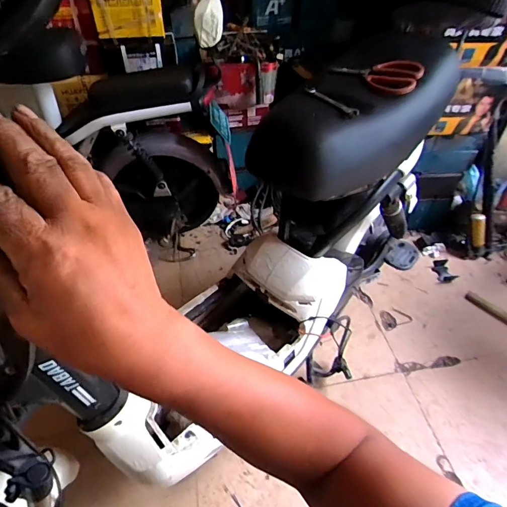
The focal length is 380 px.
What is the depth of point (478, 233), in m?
1.484
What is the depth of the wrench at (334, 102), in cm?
60.8
